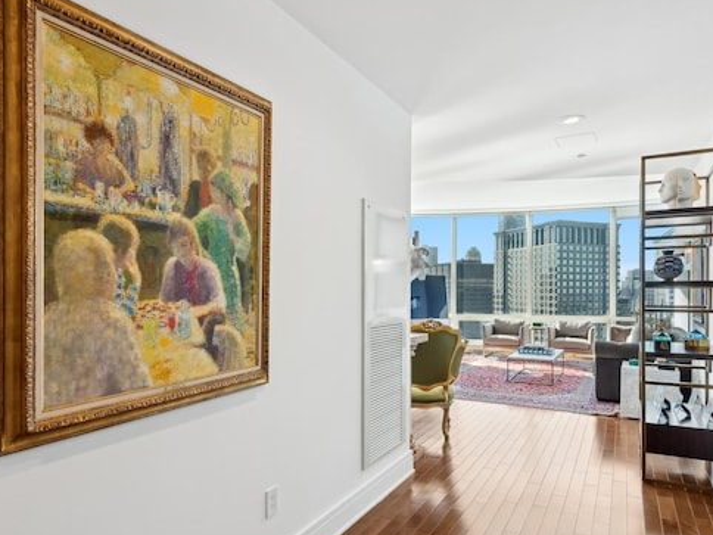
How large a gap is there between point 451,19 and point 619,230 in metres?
7.64

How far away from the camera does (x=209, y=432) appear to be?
6.49ft

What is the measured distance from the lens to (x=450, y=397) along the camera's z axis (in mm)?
4413

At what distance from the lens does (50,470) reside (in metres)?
1.43

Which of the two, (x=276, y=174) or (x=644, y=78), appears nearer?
(x=276, y=174)

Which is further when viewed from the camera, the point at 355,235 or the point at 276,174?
the point at 355,235

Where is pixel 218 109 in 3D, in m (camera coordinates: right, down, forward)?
(-0.50, -0.58, 1.99)

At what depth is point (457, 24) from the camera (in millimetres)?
2481

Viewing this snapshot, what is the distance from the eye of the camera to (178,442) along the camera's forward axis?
1843 mm

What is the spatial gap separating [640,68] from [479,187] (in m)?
5.42

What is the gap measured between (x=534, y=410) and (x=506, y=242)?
499cm

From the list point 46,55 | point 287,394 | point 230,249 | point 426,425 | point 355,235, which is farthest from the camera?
point 426,425

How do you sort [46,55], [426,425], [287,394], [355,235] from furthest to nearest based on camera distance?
[426,425] > [355,235] > [287,394] > [46,55]

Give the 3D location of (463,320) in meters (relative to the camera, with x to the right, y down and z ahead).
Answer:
(2.02, 1.00, 10.06)

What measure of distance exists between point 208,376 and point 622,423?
4.28 meters

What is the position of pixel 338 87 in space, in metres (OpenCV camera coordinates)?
(-0.10, -0.95, 2.85)

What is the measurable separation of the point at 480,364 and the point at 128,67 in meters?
7.28

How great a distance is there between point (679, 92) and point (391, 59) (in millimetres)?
1927

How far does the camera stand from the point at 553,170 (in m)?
6.32

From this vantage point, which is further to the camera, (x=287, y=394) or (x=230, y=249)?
(x=287, y=394)

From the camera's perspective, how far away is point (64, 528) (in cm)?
146

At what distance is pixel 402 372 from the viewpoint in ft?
11.8

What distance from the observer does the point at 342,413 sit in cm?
287
